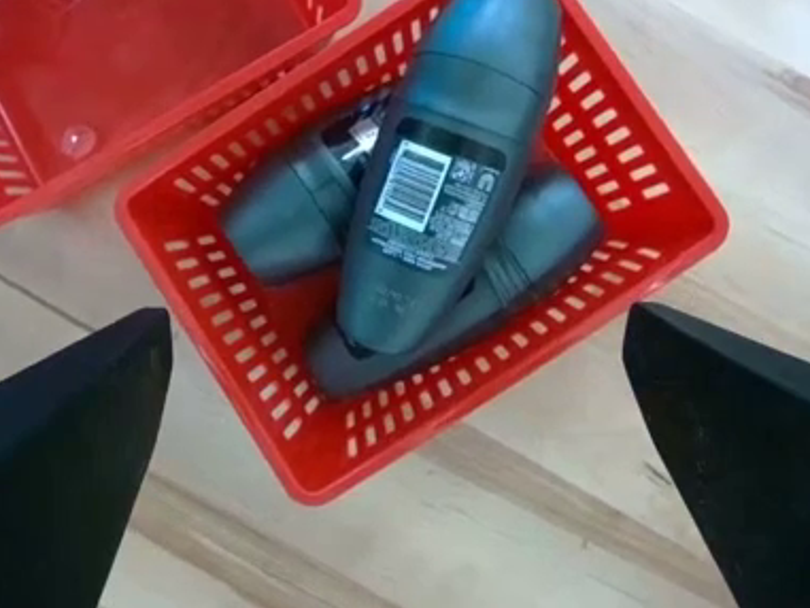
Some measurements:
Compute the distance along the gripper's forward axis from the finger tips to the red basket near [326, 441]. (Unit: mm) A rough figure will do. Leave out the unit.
91
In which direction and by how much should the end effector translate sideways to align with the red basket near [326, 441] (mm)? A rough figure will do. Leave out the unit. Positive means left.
18
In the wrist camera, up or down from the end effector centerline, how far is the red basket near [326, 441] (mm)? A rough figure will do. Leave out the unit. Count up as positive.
-87
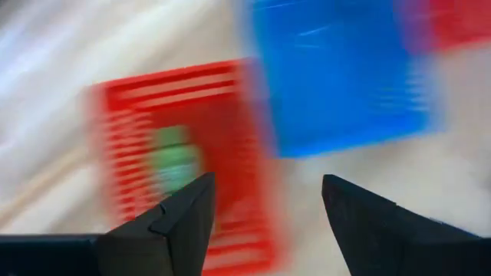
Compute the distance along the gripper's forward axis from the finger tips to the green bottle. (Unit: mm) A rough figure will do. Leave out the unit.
102
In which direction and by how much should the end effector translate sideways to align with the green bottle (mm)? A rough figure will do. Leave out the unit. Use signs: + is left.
74
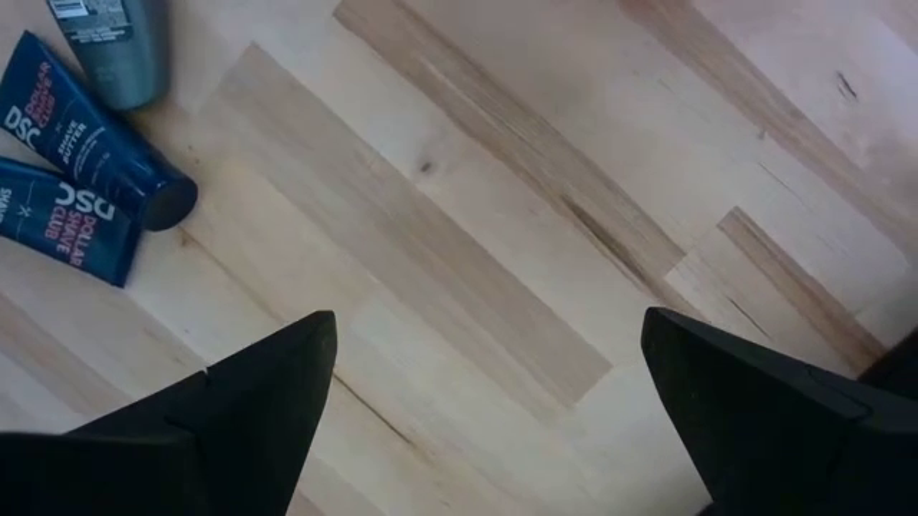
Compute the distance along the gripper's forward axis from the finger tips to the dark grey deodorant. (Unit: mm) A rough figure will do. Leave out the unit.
104
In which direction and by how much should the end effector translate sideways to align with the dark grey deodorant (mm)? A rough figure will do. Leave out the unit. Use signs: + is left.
143
